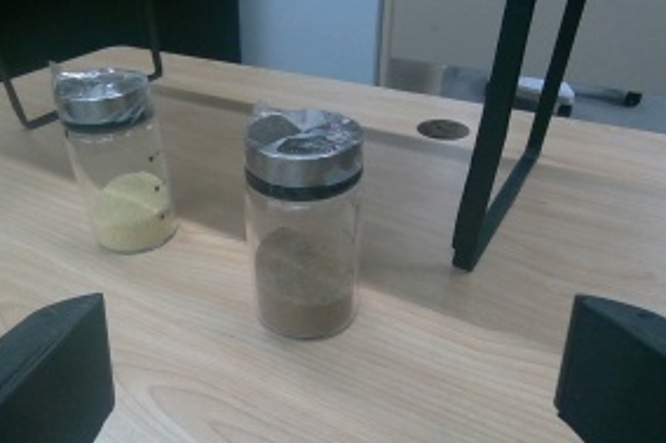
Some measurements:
Question: Compared with 100 millimeters, is the yellow-spice jar at pixel <118, 158> wider?
Answer: Nope

Question: Based on the photo, is the brown-spice jar at pixel <303, 223> too wide to grip with fingers that open to 33 millimeters?
Answer: Yep

Question: What horizontal direction, left or right, takes the brown-spice jar at pixel <303, 223> to the yellow-spice jar at pixel <118, 158> in this picture?
Answer: left

